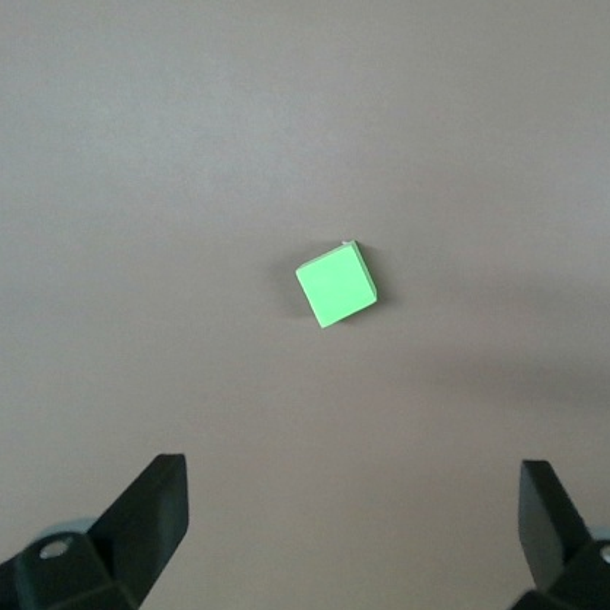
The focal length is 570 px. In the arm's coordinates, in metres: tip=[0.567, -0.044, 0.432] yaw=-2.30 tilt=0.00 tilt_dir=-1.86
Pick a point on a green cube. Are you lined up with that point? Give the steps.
Green cube: pixel (337, 283)
Going straight down, the gripper lands at: (379, 298)
Gap right in the picture ≈ -0.037 m
Gap up in the picture ≈ 0.022 m
Picture right, in the arm's axes = (cos(yaw), sin(yaw)) = (cos(-2.30), sin(-2.30)) = (-0.666, -0.746)
Picture up, in the arm's axes = (-sin(yaw), cos(yaw)) = (0.746, -0.666)
Move = gap right × picture right + gap up × picture up = -0.037 × (-0.666, -0.746) + 0.022 × (0.746, -0.666) = (0.041, 0.013) m
Goal = tip + move = (0.567, -0.044) + (0.041, 0.013) = (0.608, -0.031) m
Length of the move = √(0.041² + 0.013²) = 0.043 m
Lined up (within 0.02 m)? 0.043 ≥ 0.02, so no
